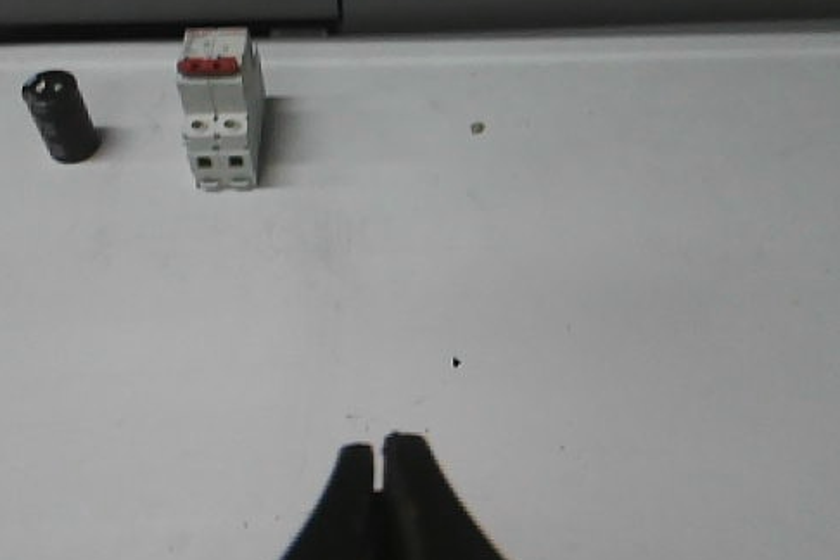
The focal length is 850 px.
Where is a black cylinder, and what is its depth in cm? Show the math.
Location: (50, 94)
Edges: (42, 73), (82, 159)
Span in pixels = sqrt((82 - 42)^2 + (159 - 73)^2) = 95 px
Real span: about 5.2 cm
Depth = focal length * real span / span in pixels = 850 * 5.2 / 95 = 46.5 cm
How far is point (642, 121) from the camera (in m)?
0.520
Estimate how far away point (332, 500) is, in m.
0.094
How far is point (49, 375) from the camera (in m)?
0.417
